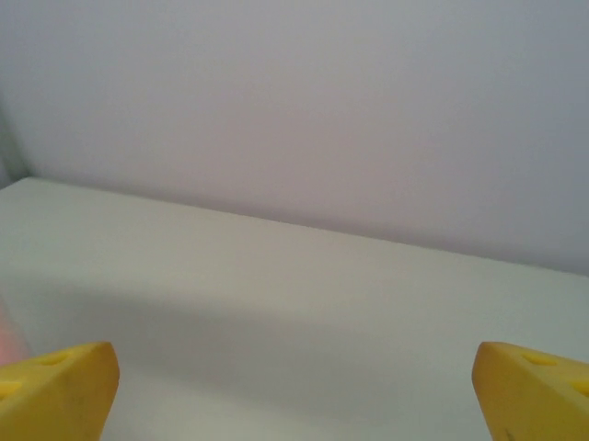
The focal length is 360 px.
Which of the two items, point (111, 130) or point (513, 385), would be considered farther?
point (111, 130)

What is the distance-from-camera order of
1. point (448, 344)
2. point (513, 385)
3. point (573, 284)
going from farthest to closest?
point (573, 284), point (448, 344), point (513, 385)

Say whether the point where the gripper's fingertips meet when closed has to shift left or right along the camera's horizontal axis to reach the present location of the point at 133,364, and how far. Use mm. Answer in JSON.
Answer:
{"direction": "left", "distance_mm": 183}

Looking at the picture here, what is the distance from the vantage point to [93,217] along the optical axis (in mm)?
631

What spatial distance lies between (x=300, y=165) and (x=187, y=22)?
0.887ft

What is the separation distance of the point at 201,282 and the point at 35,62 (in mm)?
525

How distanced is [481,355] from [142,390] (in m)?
0.38

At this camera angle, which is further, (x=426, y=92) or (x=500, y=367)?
(x=426, y=92)

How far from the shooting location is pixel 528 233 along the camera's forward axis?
548 millimetres

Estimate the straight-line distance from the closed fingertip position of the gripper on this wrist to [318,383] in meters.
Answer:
0.32

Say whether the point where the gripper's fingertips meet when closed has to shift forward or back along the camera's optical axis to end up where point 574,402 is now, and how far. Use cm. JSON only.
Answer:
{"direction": "back", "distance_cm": 3.0}

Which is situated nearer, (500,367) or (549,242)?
(500,367)

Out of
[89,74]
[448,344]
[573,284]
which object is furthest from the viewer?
[89,74]

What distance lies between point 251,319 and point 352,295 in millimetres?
139

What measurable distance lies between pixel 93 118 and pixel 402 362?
0.68m

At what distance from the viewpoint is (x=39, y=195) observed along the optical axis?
691 millimetres

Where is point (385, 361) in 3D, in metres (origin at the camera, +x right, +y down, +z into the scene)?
(0.100, 0.160, 0.404)

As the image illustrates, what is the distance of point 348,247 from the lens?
1.872 ft

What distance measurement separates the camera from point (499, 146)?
1.597 feet

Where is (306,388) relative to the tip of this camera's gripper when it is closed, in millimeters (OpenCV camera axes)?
(10, 142, 285)

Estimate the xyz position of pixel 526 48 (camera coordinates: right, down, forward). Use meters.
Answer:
(0.268, -0.200, 0.413)

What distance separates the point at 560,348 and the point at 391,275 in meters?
0.21

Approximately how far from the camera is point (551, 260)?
1.837 feet

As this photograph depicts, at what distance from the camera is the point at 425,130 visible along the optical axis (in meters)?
0.51

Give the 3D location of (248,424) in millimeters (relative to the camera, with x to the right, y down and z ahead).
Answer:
(-46, 200, 347)

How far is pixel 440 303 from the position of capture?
0.47 meters

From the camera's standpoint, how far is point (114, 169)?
0.74 metres
